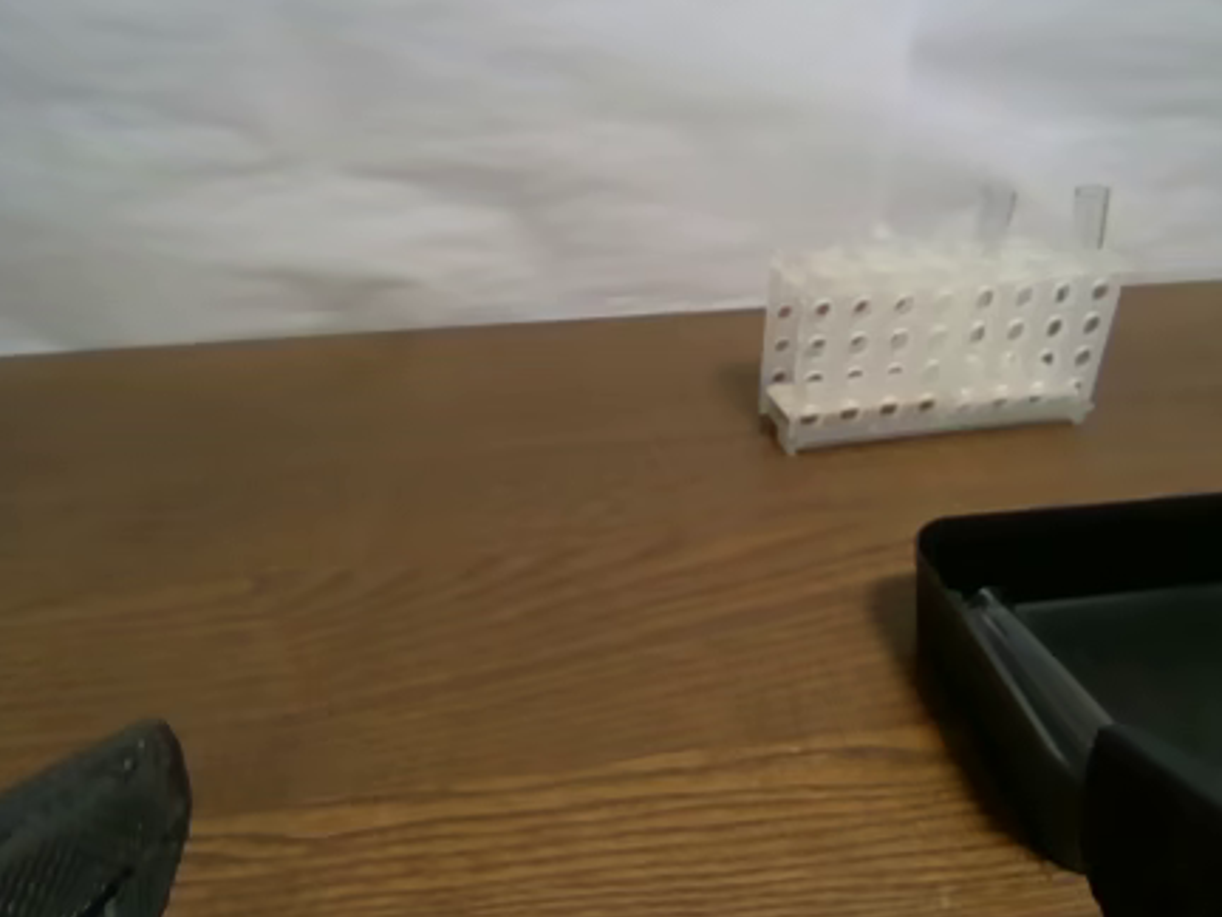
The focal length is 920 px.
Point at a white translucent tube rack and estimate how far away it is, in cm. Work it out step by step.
Pixel: (932, 338)
Opposite edges: (765, 336), (1116, 297)
Size in pixels = sqrt((1116 - 765)^2 + (336 - 297)^2) = 353 px
True size: about 18.2 cm
Depth = focal length * true size / size in pixels = 920 * 18.2 / 353 = 47.4 cm
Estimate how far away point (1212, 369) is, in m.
0.57
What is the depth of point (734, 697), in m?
0.34
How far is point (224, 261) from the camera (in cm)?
58.4
